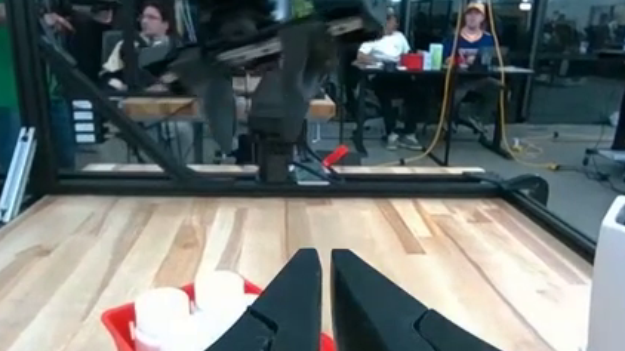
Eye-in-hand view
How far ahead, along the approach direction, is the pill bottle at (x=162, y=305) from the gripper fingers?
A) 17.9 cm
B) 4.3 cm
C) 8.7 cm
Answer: A)
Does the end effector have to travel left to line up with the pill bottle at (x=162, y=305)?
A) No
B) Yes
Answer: B)
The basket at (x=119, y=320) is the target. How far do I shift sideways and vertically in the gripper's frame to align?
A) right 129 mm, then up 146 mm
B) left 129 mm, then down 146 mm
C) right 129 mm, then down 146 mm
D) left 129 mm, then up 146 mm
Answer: B)
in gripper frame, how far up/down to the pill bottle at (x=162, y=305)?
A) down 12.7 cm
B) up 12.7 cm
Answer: A)
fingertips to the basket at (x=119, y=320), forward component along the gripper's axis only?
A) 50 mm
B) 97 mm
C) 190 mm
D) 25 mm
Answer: C)
